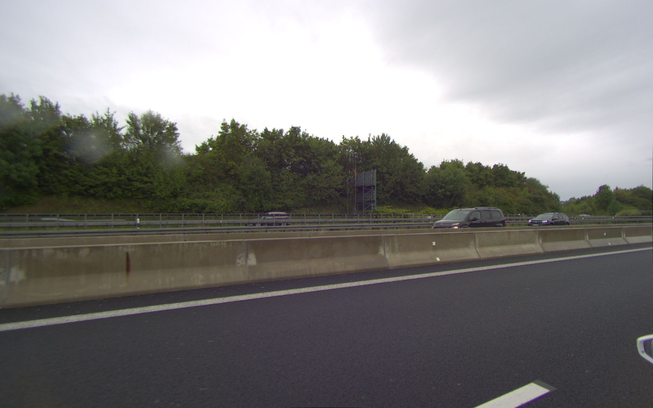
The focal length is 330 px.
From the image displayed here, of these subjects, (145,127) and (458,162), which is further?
(458,162)

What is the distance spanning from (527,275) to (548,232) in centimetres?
628

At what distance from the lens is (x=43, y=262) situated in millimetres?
5051

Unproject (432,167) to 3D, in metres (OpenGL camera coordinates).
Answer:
(24.23, 8.85, -78.15)

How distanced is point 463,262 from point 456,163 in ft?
241

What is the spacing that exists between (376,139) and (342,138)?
5782 mm

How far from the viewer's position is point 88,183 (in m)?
37.7

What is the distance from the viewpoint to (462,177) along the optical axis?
205ft

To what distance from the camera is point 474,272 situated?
7735 mm

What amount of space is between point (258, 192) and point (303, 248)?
38.4 metres

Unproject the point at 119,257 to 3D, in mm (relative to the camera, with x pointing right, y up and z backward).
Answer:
(-3494, -826, -5584)

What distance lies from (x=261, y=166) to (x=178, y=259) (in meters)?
39.4

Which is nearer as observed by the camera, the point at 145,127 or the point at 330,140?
the point at 145,127

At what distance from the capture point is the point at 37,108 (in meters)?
37.9

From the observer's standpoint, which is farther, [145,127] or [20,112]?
[145,127]

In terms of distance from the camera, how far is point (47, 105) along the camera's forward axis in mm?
37835

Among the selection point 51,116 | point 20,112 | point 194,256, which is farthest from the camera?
point 51,116

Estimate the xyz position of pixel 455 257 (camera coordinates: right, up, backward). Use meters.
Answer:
(3.58, -1.38, -9.46)

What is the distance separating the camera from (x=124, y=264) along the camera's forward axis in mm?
5523

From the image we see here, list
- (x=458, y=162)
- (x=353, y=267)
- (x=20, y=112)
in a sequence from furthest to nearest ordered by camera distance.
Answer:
(x=458, y=162)
(x=20, y=112)
(x=353, y=267)

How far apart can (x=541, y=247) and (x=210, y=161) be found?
136 ft

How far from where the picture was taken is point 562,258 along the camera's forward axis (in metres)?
10.1

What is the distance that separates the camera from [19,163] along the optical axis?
102ft
